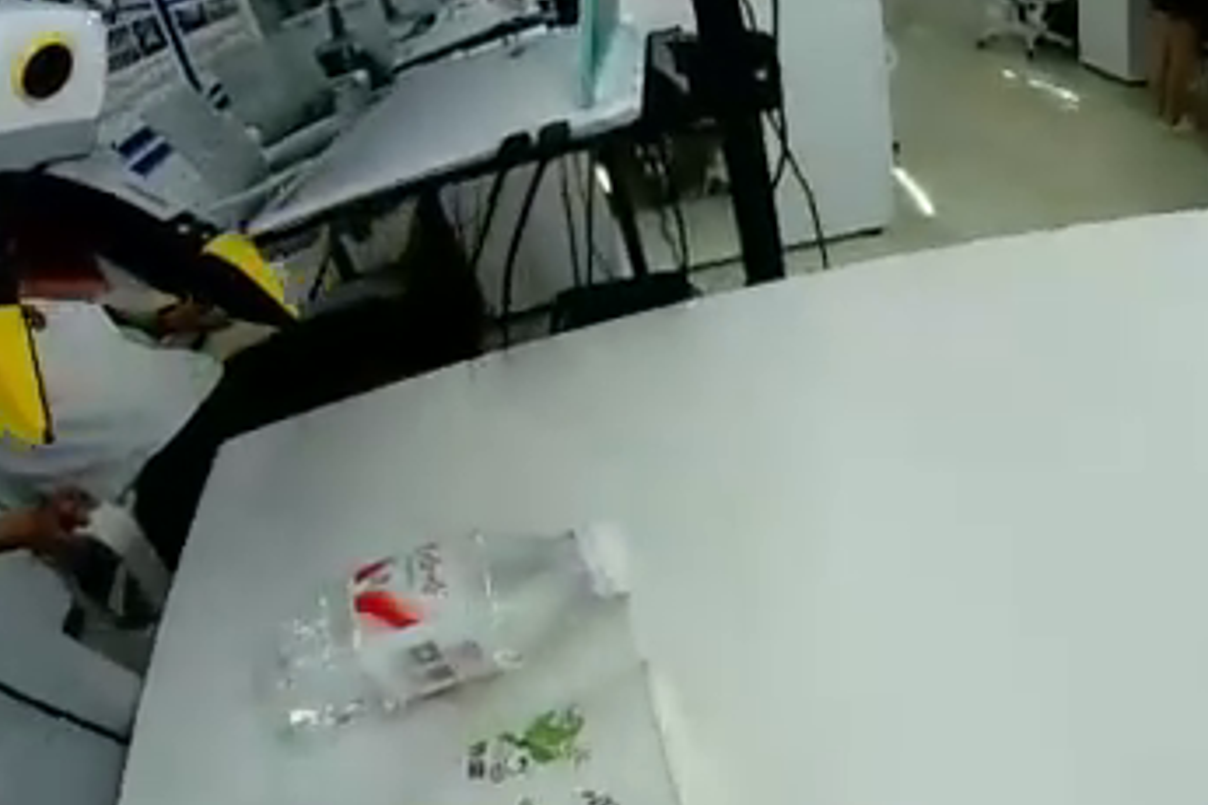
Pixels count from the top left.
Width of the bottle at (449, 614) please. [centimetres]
5.9
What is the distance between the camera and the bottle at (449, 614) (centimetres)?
27.9
